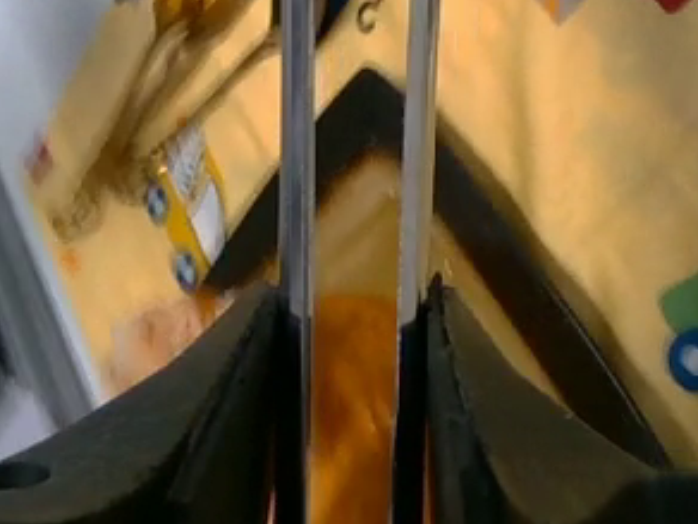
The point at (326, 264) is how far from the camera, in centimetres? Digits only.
37.1
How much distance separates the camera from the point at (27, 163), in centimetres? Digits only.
56.6
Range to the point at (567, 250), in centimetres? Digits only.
30.2
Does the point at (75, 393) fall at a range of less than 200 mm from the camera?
No.
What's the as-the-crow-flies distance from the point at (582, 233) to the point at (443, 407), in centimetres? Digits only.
21.1
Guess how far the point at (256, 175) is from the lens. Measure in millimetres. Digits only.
411
